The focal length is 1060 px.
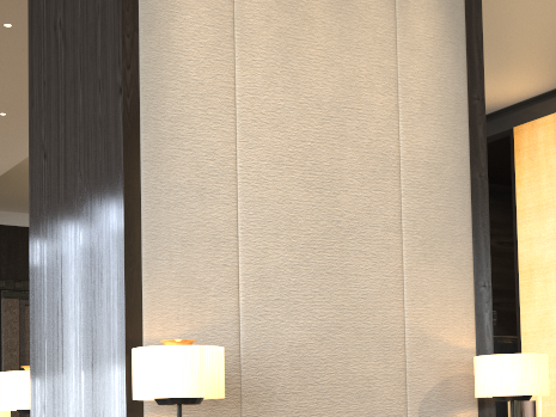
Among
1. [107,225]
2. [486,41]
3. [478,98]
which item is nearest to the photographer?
[107,225]

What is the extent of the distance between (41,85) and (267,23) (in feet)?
4.21

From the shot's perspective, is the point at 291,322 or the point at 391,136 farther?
the point at 391,136

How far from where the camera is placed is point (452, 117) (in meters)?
5.76

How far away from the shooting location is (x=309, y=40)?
211 inches

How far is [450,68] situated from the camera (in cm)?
581

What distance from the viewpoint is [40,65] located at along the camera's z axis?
573 centimetres

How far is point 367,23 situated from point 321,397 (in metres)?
1.94

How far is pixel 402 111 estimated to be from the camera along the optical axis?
5.59 meters

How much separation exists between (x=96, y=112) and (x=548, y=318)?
711cm

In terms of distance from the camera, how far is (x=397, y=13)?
5683 millimetres

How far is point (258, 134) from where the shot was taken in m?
5.10

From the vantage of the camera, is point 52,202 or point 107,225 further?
point 52,202

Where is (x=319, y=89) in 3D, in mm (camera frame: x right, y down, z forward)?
(209, -579, 5332)

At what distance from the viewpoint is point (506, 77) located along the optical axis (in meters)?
10.7

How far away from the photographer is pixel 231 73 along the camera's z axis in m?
5.08

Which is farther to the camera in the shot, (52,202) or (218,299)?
(52,202)

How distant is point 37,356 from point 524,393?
248 cm

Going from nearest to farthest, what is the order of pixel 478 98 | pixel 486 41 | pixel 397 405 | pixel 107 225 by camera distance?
pixel 107 225 < pixel 397 405 < pixel 478 98 < pixel 486 41

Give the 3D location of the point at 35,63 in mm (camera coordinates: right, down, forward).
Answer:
(-1270, -745, 5796)

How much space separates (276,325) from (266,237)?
1.37 ft

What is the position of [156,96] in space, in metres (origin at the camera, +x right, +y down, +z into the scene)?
(-0.54, -0.49, 4.85)

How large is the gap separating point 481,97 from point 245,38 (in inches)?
57.4
